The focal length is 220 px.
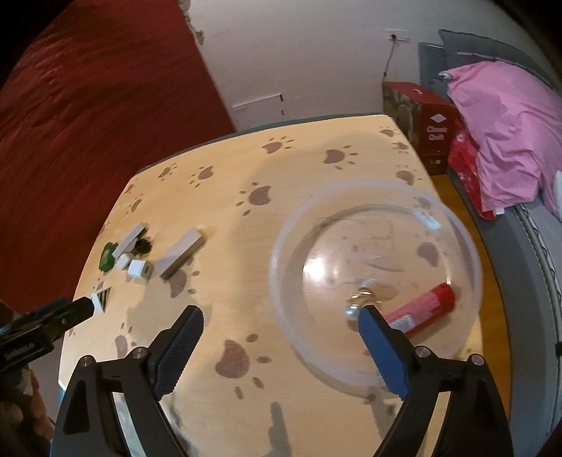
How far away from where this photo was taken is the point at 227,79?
121.4 centimetres

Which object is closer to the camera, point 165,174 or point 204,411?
point 204,411

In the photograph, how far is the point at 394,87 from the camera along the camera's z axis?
3.136 ft

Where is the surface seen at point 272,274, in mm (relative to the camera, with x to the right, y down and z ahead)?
(-10, 26, 214)

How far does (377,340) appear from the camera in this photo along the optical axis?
0.284ft

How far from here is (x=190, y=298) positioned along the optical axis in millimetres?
263

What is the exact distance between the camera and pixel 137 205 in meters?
0.443

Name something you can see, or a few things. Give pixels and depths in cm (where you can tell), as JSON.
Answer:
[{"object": "small metal key ring", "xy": [358, 298]}, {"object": "white label", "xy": [403, 324], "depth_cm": 15.5}, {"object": "clear round plastic bowl", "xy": [467, 246]}]

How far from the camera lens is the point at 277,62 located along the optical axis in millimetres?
1104

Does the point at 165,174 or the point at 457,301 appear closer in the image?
the point at 457,301

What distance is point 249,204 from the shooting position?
0.323m

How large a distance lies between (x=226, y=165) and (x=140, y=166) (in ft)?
1.614

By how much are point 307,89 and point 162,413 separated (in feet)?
5.678

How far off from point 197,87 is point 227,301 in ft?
4.546

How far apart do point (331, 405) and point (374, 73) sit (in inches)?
69.04

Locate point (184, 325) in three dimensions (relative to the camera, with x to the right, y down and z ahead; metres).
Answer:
(-0.046, 0.036, 0.091)

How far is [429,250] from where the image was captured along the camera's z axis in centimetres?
21.1

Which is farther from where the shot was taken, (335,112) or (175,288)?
(335,112)
